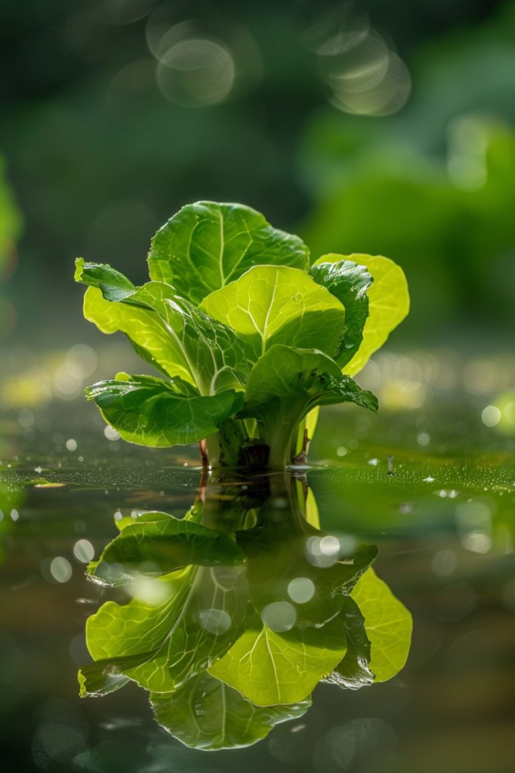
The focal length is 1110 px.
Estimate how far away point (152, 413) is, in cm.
53.6
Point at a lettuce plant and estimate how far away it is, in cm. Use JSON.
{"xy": [239, 336], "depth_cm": 55.5}
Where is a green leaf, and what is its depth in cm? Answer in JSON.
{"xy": [165, 329], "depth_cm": 56.0}
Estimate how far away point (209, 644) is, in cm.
37.7
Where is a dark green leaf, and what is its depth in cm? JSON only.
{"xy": [218, 247], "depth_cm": 57.5}
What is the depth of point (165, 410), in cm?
53.7
